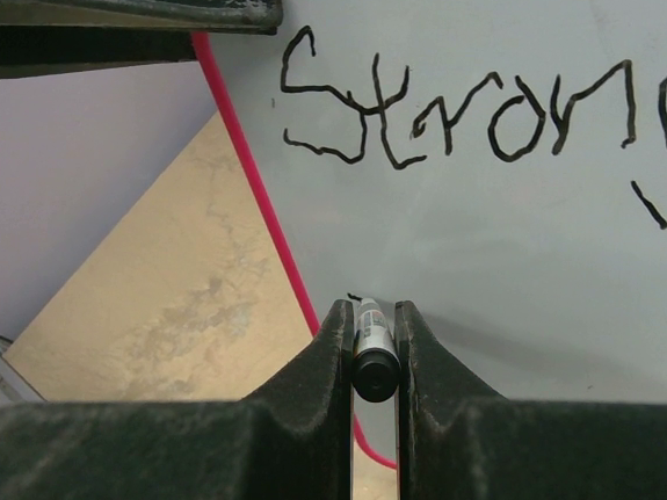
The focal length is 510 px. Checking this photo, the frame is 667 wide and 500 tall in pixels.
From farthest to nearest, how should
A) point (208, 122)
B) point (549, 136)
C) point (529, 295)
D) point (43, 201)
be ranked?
point (208, 122), point (43, 201), point (529, 295), point (549, 136)

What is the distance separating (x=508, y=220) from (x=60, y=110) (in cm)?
50.8

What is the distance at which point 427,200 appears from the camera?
7.49 inches

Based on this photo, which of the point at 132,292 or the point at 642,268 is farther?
the point at 132,292

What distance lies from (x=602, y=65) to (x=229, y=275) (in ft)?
1.271

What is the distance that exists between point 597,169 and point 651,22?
0.046 metres

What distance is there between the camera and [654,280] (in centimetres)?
17.5

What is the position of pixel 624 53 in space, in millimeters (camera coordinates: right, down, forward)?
(84, -57, 138)

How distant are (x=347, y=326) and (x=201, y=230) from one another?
429 mm

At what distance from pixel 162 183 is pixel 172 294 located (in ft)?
0.523

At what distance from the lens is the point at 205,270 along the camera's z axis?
0.494 metres

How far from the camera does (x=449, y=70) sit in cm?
15.9

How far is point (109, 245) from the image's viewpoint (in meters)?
0.570

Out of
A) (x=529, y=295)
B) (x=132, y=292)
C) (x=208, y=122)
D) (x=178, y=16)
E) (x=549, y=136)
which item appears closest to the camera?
(x=178, y=16)

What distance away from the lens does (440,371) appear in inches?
3.53

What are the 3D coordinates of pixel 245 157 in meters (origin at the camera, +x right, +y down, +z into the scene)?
(-0.035, -0.037, 0.209)

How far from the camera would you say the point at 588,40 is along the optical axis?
5.49 inches

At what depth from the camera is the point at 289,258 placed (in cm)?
23.4

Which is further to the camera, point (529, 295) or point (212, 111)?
point (212, 111)

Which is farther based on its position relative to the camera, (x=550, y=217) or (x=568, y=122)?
(x=550, y=217)

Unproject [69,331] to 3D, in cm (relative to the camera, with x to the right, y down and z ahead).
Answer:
(-26.0, 8.1, 52.1)

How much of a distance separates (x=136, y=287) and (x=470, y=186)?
42.1 cm

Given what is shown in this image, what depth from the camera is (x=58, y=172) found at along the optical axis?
1.821 feet
